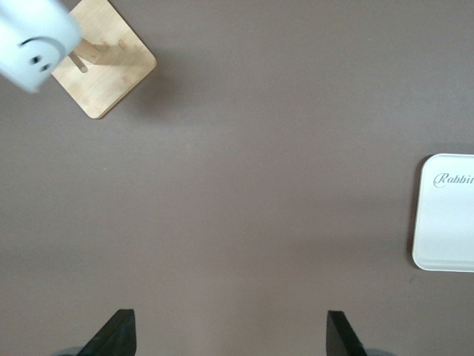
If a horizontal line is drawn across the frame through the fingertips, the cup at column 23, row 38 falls above it.
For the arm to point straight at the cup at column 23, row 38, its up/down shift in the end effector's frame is 8.1 in up.
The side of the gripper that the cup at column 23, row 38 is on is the left.
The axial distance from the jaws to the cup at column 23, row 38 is 6.1 in.
